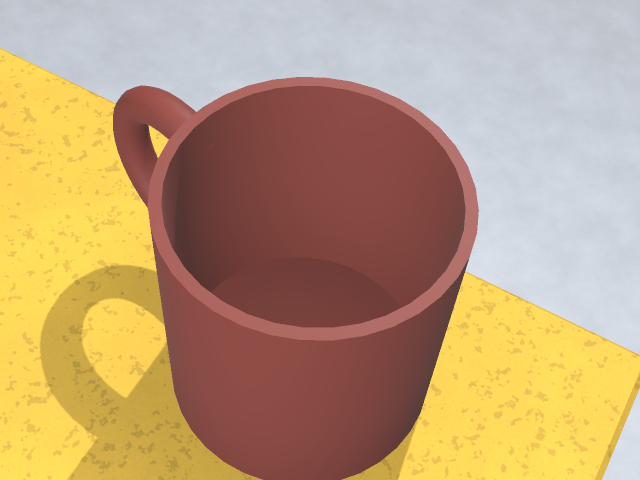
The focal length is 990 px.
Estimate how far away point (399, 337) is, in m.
0.21
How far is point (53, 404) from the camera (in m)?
0.28
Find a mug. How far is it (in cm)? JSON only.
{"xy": [300, 250], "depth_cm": 30.2}
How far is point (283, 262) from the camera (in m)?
0.30
